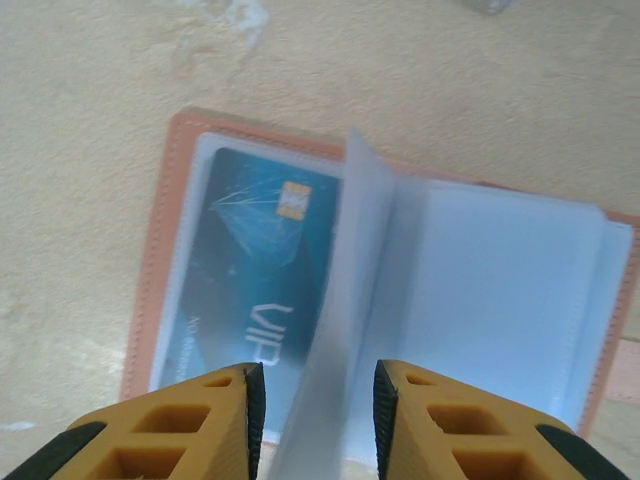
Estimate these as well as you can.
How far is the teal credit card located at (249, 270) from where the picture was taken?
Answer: 12.5 cm
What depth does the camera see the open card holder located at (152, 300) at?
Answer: 13.6 cm
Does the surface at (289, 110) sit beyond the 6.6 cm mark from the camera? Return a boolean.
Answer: true
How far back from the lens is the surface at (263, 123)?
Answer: 13.1 cm
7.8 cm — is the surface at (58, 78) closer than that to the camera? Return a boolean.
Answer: false
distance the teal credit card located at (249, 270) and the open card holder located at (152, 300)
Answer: 3.9 cm
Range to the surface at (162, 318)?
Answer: 13.7 cm
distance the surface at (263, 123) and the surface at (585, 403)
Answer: 14.7 cm
